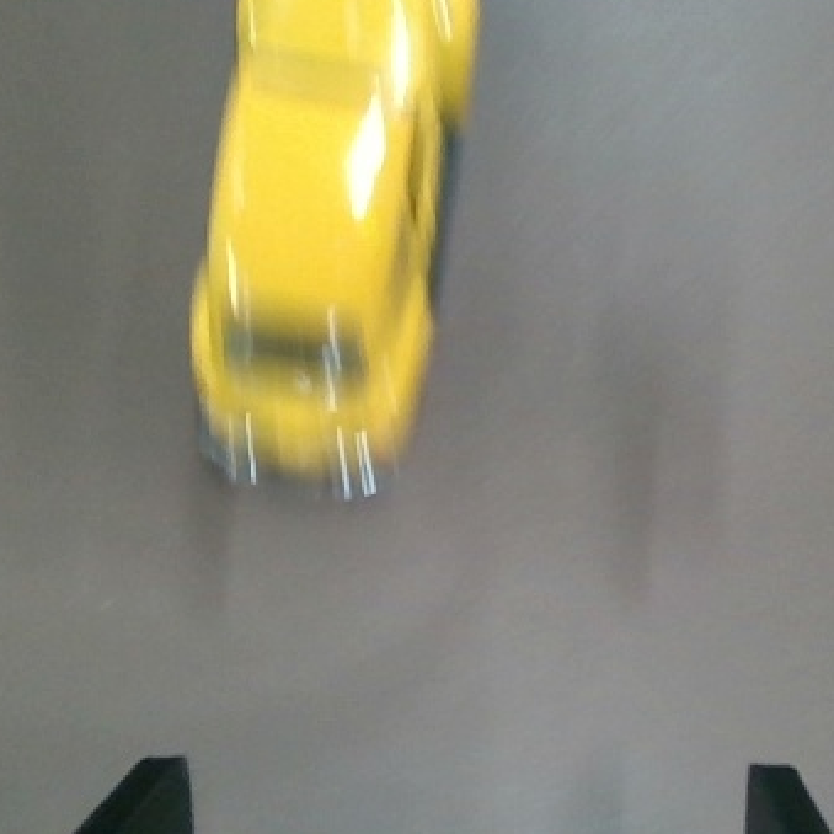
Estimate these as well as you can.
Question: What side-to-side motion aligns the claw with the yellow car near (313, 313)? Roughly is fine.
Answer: 0.03 m to the left

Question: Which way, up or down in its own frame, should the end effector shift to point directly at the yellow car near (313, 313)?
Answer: up

